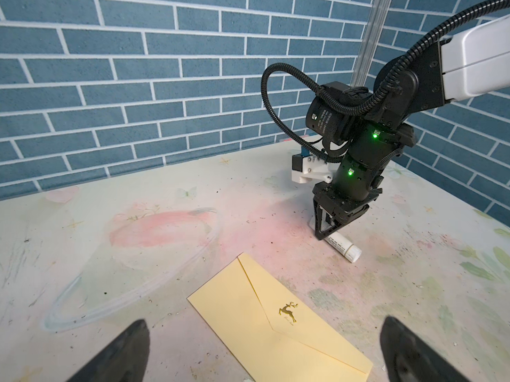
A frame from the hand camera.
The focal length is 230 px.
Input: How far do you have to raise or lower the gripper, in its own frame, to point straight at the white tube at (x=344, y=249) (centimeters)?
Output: 17.4 cm down
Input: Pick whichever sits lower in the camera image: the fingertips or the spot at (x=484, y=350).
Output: The spot at (x=484, y=350)
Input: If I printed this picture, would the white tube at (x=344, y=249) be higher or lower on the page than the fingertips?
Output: Higher
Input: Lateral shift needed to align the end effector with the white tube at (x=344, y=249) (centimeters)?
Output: 14.4 cm to the right
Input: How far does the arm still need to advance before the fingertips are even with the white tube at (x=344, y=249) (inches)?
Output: Around 10.1 in
